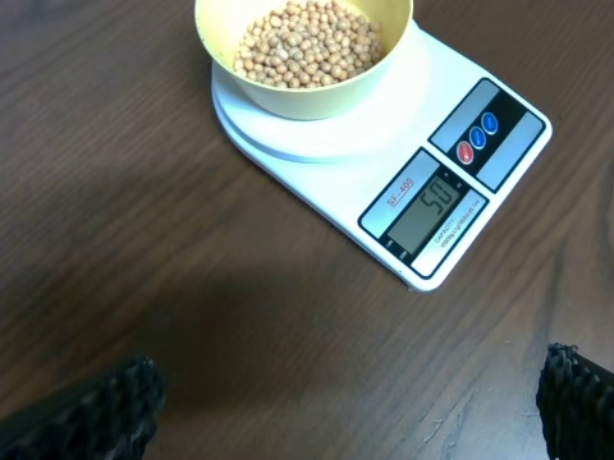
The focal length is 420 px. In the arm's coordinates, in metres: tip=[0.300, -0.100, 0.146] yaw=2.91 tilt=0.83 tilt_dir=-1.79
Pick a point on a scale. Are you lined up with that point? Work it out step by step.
Scale: pixel (408, 166)
Where the gripper would land, going straight down: (353, 388)
Offset right in the picture ~ 0.033 m
Offset up in the picture ~ 0.130 m
Picture right, in the arm's axes = (cos(yaw), sin(yaw)) = (cos(2.91), sin(2.91)) = (-0.973, 0.230)
Picture up, in the arm's axes = (-sin(yaw), cos(yaw)) = (-0.230, -0.973)
Move = offset right * picture right + offset up * picture up = 0.033 * (-0.973, 0.230) + 0.130 * (-0.230, -0.973) = (-0.062, -0.119) m
Target = tip + move = (0.300, -0.100) + (-0.062, -0.119) = (0.238, -0.219) m
Length of the move = sqrt((-0.062)**2 + (-0.119)**2) = 0.134 m
Lined up (within 0.02 m)? 0.134 >= 0.02, so no
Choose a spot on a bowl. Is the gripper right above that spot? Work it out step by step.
Bowl: pixel (334, 101)
Where the gripper would land, going straight down: (353, 388)
Offset right in the picture ~ -0.011 m
Offset up in the picture ~ 0.144 m
Picture right, in the arm's axes = (cos(yaw), sin(yaw)) = (cos(2.91), sin(2.91)) = (-0.973, 0.230)
Picture up, in the arm's axes = (-sin(yaw), cos(yaw)) = (-0.230, -0.973)
Move = offset right * picture right + offset up * picture up = -0.011 * (-0.973, 0.230) + 0.144 * (-0.230, -0.973) = (-0.022, -0.143) m
Target = tip + move = (0.300, -0.100) + (-0.022, -0.143) = (0.278, -0.243) m
Length of the move = sqrt((-0.022)**2 + (-0.143)**2) = 0.145 m
Lined up (within 0.02 m)? 0.145 >= 0.02, so no
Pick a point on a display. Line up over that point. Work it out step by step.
Display: pixel (440, 197)
Where the gripper would land, going straight down: (353, 388)
Offset right in the picture ~ 0.052 m
Offset up in the picture ~ 0.111 m
Picture right, in the arm's axes = (cos(yaw), sin(yaw)) = (cos(2.91), sin(2.91)) = (-0.973, 0.230)
Picture up, in the arm's axes = (-sin(yaw), cos(yaw)) = (-0.230, -0.973)
Move = offset right * picture right + offset up * picture up = 0.052 * (-0.973, 0.230) + 0.111 * (-0.230, -0.973) = (-0.076, -0.096) m
Target = tip + move = (0.300, -0.100) + (-0.076, -0.096) = (0.224, -0.196) m
Length of the move = sqrt((-0.076)**2 + (-0.096)**2) = 0.122 m
Already lined up (within 0.02 m)? 0.122 >= 0.02, so no
